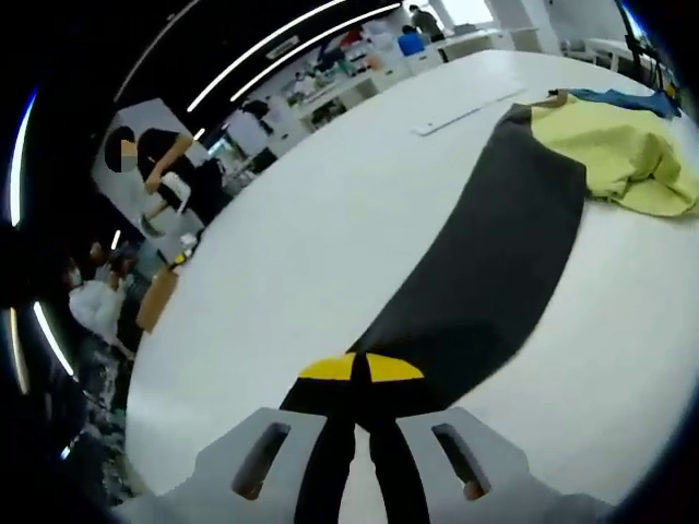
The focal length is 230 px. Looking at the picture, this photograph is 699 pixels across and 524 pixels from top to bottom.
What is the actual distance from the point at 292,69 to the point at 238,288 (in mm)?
5910

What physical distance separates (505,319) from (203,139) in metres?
5.654

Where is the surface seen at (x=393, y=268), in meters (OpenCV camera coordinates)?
(0.034, 0.009, 0.226)

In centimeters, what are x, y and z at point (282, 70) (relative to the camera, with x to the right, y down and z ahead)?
(-181.8, -443.6, 388.7)

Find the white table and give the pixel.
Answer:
(327,241)

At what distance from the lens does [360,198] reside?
0.343 meters

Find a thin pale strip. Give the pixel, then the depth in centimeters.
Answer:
[459,115], 34.6 centimeters

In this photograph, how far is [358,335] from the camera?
19.9 centimetres

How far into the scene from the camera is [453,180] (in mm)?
250

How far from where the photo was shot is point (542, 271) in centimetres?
13.5

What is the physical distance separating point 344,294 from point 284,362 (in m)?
0.103

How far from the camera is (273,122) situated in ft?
6.156

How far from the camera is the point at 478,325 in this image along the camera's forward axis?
14.2cm

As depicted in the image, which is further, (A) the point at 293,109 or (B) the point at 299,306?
(A) the point at 293,109

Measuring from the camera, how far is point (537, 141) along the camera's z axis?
0.196 meters

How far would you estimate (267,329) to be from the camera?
279mm

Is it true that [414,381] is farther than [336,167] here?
No

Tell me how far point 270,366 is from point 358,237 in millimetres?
191
